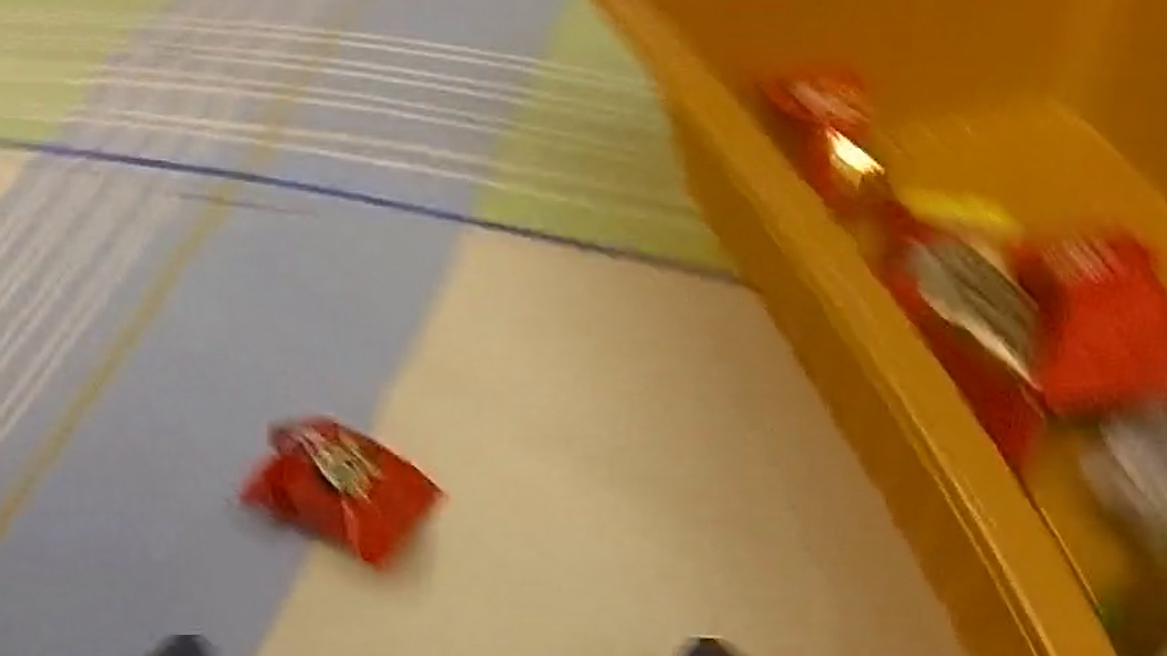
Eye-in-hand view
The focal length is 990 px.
I'm trying to figure out the layout here. Is the orange tray at <883, 324> on the left or the right of the red snack packet in the photo?
Answer: right
I need to know whether the red snack packet is too wide for fingers that open to 12 mm. Is it?
Answer: yep
To get to the red snack packet, does the orange tray at <883, 324> need to travel up or down in the frame?
Answer: down
